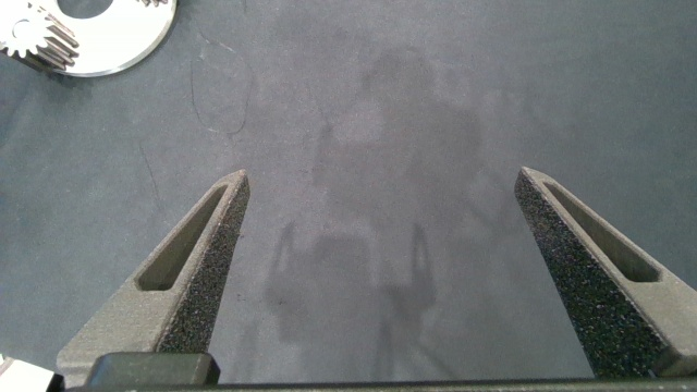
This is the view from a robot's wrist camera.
Operator: I want to know how far the spot at pixel <326, 357> is from the camera. Report lengths in m. Just the number.
Robot: 0.269
Operator: If I'm looking through this camera, how far away is the spot at pixel <410, 185> (m)? Just the number.
Robot: 0.287
Operator: does the spot at pixel <485, 76> exceed 0.41 meters in distance from the camera
True or false?
Robot: false
